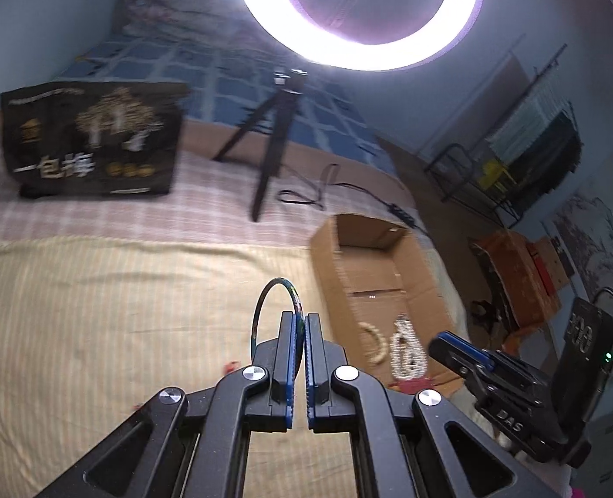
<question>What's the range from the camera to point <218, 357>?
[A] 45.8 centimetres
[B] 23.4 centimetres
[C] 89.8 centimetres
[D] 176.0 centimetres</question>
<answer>[B]</answer>
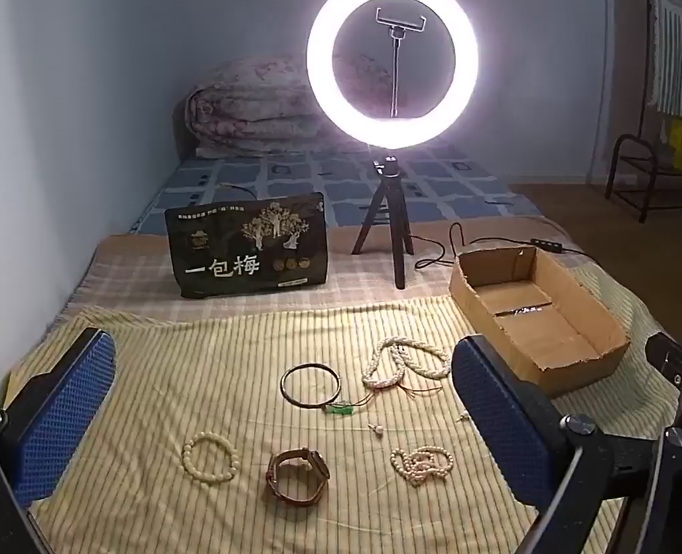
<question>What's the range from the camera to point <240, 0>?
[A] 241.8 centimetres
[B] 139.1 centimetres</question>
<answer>[B]</answer>
